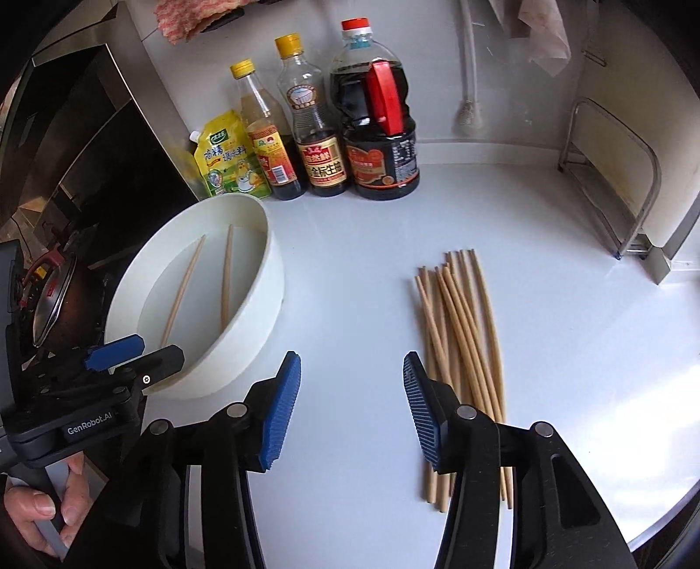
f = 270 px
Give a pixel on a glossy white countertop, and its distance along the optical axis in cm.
(547, 333), 22.3 cm
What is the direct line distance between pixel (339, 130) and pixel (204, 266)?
27.2 cm.
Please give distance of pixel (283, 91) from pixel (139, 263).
33.6 cm.
